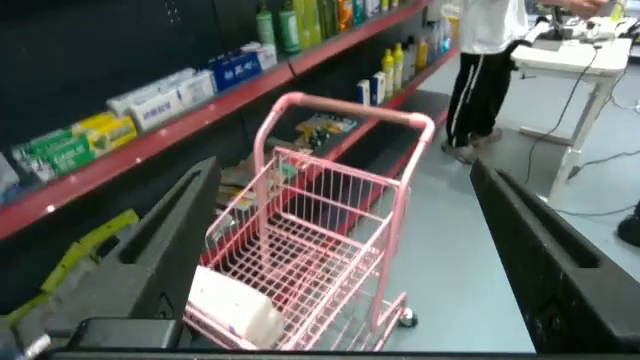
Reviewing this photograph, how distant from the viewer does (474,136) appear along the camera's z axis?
176.1 cm

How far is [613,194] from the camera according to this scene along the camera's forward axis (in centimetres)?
149.2

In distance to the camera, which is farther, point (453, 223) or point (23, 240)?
point (453, 223)

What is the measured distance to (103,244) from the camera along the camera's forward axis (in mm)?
903

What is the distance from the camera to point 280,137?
137.0 centimetres

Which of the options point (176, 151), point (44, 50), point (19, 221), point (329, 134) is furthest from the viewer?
point (329, 134)

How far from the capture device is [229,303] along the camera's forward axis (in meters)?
0.57

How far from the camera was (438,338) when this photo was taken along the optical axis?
1.12m

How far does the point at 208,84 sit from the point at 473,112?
1359mm

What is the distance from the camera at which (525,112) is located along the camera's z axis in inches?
80.09

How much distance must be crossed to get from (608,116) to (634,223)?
3.402 feet

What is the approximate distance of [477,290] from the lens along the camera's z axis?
48.54 inches

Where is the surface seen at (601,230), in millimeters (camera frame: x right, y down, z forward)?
(1189, 197, 1351)

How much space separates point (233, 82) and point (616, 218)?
1644 millimetres

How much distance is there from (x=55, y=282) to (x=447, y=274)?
1276 mm

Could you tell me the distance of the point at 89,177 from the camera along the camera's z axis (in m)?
0.65

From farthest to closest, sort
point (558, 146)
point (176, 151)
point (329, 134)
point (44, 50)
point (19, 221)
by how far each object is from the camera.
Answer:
point (558, 146), point (329, 134), point (176, 151), point (44, 50), point (19, 221)

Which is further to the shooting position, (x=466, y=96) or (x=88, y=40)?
(x=466, y=96)

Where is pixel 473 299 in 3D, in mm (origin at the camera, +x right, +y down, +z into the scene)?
(587, 431, 1208)

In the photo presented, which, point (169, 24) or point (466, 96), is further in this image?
point (466, 96)

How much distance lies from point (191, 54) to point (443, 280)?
1207 millimetres

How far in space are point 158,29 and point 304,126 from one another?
65.1cm

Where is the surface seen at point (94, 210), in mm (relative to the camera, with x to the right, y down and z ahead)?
(-603, 77, 909)
